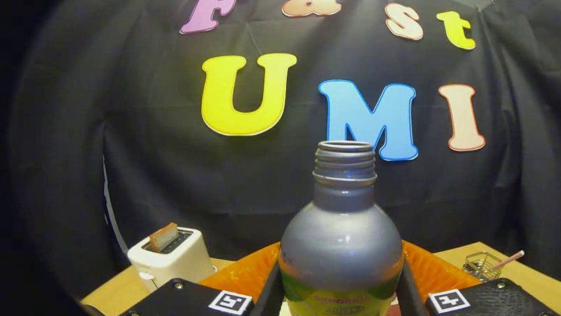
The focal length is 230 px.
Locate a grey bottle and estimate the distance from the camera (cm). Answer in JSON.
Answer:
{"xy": [340, 248], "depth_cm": 8.6}

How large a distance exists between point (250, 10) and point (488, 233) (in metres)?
1.383

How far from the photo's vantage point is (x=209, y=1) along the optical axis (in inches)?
27.80

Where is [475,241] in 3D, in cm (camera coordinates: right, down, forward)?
(71.0, 38.8, 57.9)

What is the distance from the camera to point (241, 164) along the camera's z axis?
2.156 ft

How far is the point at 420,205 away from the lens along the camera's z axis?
0.606m

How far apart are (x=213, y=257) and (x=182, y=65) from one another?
73.3 cm

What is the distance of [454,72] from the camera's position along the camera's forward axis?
2.014ft

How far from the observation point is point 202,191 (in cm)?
66.6

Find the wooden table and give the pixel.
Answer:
[530,283]

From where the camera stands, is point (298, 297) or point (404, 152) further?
point (404, 152)

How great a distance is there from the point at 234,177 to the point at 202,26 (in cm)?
65.7

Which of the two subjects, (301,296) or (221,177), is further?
(221,177)

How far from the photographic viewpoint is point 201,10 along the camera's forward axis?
706 millimetres

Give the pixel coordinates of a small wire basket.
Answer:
(482, 264)

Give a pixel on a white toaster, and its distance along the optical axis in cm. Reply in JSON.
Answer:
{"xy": [170, 257], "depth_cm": 37.4}

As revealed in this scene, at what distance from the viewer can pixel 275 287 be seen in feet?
0.321

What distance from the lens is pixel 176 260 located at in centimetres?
37.2

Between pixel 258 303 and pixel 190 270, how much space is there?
1.414 ft

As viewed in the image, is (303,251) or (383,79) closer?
(303,251)

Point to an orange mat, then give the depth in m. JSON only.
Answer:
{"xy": [446, 273], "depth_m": 0.075}

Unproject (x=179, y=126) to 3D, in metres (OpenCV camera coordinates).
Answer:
(-0.328, -0.109, 0.671)
